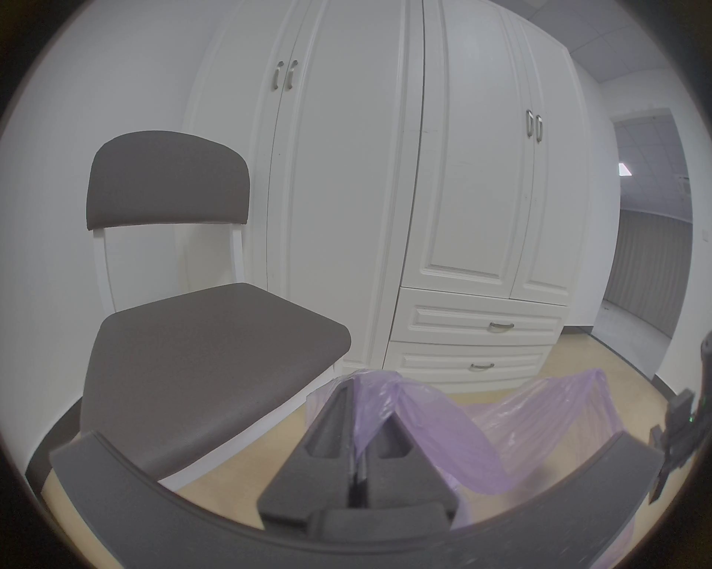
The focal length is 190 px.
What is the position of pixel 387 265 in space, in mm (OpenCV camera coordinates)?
(91, -55, 531)

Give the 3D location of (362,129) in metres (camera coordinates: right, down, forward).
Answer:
(0.020, -0.409, 0.420)

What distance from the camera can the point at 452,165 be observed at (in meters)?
0.436

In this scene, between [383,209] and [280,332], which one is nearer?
[280,332]

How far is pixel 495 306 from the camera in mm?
550

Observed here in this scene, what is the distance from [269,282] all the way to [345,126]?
1.632 ft

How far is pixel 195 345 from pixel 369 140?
1.863 feet

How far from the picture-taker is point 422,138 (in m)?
0.419

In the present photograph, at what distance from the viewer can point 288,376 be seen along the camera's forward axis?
0.658 ft

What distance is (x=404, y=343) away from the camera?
1.998 feet

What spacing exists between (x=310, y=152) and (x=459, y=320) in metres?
0.667

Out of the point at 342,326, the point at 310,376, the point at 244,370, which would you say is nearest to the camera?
the point at 244,370

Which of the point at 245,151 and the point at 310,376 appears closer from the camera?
the point at 310,376

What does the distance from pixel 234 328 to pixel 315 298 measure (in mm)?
318

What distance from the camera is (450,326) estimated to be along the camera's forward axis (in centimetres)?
57.9

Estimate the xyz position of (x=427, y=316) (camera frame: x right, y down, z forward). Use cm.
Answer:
(22.5, 9.8, 57.2)

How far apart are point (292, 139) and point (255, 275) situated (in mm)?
410

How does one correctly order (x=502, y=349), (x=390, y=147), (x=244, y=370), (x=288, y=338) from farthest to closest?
(x=502, y=349) → (x=390, y=147) → (x=288, y=338) → (x=244, y=370)

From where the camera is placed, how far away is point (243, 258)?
1.776ft

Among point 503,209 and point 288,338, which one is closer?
point 288,338

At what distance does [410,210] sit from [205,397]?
54.4 centimetres

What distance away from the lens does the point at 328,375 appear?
307 mm

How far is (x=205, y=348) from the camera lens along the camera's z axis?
0.676 ft
